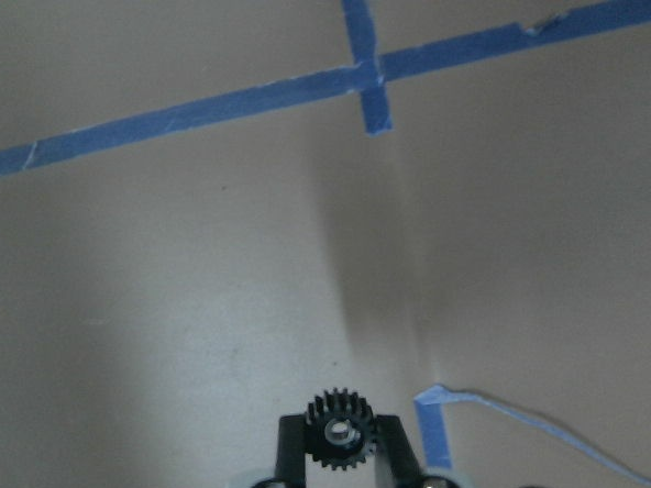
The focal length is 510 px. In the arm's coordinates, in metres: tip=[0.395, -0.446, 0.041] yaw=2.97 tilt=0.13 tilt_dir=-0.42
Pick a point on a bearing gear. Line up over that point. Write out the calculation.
Bearing gear: at (341, 434)
Spot straight below the gripper: (338, 447)
Gap right in the picture ≈ 0.001 m
Gap up in the picture ≈ 0.007 m
Picture right, in the arm's axes = (cos(yaw), sin(yaw)) = (cos(2.97), sin(2.97)) = (-0.985, 0.171)
Picture up, in the arm's axes = (-sin(yaw), cos(yaw)) = (-0.171, -0.985)
Move = gap right × picture right + gap up × picture up = 0.001 × (-0.985, 0.171) + 0.007 × (-0.171, -0.985) = (-0.002, -0.007) m
New position = tip + move = (0.395, -0.446) + (-0.002, -0.007) = (0.393, -0.453) m
Length of the move = √((-0.002)² + (-0.007)²) = 0.007 m
Lined up already (within 0.02 m)? 0.007 < 0.02, so yes
